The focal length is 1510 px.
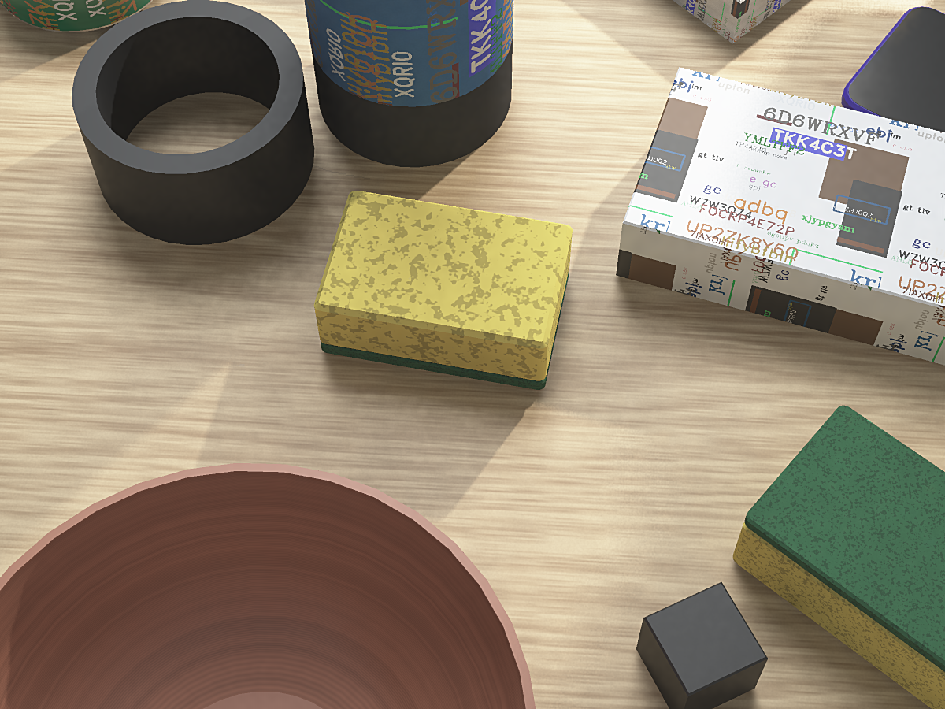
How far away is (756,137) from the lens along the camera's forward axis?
62.2 cm

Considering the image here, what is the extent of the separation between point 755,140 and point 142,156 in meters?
0.250

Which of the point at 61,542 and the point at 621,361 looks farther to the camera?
the point at 621,361

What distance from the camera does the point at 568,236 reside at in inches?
23.69

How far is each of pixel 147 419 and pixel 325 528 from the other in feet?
0.380

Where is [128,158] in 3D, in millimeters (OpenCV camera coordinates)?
(-138, -78, 605)

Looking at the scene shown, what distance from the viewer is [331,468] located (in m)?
0.585

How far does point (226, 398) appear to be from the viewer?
0.602m

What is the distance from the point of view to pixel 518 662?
0.468m

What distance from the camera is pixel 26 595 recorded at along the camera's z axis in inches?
19.42

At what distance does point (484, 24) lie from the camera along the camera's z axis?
0.607m

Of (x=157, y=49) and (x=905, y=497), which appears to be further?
(x=157, y=49)

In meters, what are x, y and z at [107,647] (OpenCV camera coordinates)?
(-0.126, 0.101, 0.520)

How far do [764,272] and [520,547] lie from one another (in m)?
0.146

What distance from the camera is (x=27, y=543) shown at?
56.9 centimetres

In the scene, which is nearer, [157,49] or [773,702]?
[773,702]

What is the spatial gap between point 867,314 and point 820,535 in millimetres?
110
